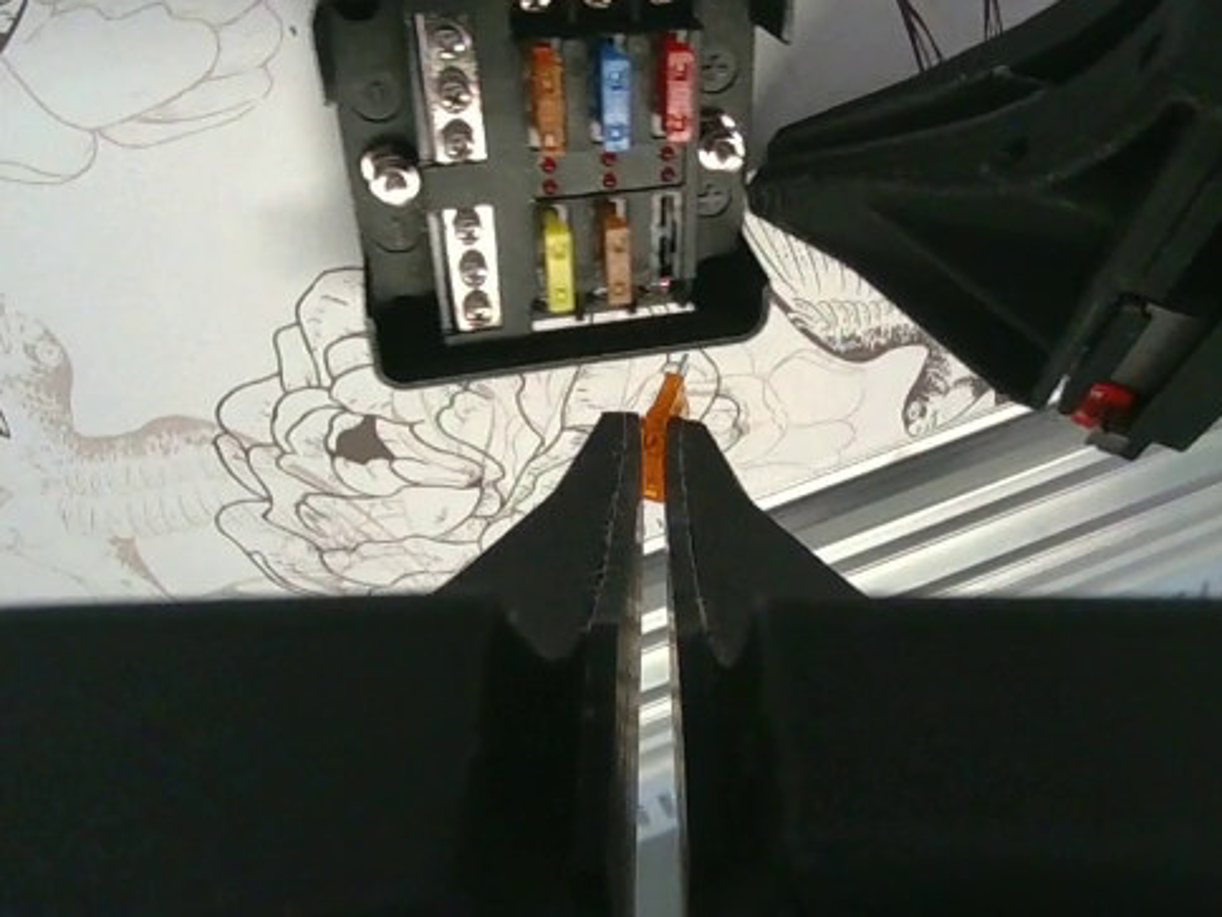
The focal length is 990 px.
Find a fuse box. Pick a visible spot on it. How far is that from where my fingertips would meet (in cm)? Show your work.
Where the fingertips would meet: at (626, 435), depth: about 15.0 cm
Fuse box: at (541, 99), depth: about 18.7 cm
Forward = object depth - fingertip depth = 18.7 - 15.0 = 3.7 cm
Right of the fingertips: about -1.8 cm
Down from the fingertips: about -5.9 cm
Straight-line distance = sqrt(forward^2 + right^2 + down^2) = sqrt(3.7^2 + (-1.8)^2 + (-5.9)^2) = 7.2 cm
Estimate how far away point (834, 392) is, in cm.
29.1
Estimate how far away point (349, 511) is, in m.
0.269
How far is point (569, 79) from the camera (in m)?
0.191
